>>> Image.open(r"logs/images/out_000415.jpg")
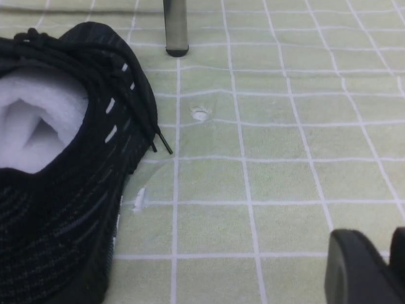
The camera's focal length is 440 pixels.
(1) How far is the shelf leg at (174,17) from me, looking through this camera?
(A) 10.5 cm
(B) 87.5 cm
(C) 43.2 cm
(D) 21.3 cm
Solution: C
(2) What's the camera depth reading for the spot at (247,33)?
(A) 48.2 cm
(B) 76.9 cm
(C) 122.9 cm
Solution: A
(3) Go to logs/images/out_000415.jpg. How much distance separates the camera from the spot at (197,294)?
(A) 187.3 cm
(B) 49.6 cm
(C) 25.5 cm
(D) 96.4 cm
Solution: C
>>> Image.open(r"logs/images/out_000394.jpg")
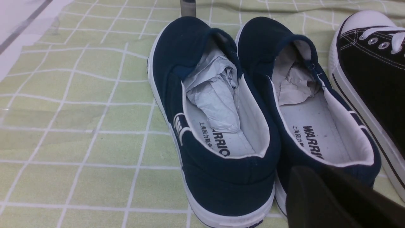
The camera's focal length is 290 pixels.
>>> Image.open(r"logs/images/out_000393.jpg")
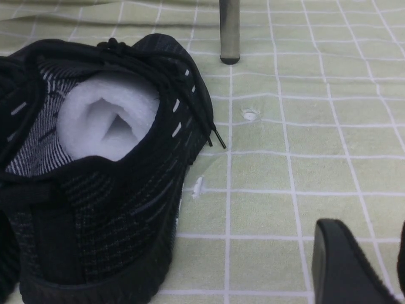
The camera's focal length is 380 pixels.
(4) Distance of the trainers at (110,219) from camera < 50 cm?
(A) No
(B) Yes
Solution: B
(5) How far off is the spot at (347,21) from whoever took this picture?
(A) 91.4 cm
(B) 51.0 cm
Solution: B
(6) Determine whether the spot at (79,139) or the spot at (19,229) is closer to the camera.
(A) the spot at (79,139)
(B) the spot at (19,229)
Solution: B
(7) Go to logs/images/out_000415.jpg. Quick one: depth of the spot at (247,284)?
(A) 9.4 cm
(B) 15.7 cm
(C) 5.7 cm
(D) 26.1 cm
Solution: D
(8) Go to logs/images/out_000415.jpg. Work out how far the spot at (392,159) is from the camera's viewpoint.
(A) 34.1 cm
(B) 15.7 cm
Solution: A
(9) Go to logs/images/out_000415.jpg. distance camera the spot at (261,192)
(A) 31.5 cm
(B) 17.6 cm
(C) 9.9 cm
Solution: A
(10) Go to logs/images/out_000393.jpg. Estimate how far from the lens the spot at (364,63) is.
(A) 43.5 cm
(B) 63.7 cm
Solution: A
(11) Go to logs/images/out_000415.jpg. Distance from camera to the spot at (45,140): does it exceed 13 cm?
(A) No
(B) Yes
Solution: B
